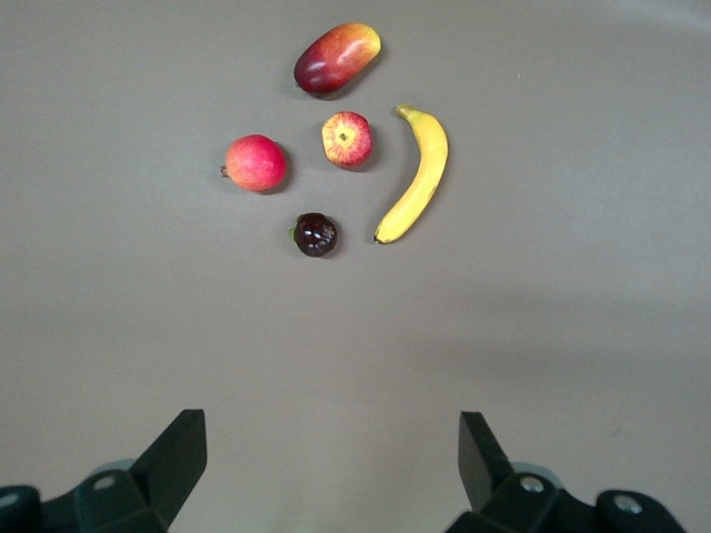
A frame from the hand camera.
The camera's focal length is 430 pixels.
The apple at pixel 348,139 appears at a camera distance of 549 millimeters.
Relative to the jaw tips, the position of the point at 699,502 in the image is lower.
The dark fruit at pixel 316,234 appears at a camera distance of 577 millimeters.
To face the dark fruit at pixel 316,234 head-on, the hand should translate 48 millimeters to the left and 74 millimeters up.
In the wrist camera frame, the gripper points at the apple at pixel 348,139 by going up.
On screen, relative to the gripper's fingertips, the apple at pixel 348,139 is higher.
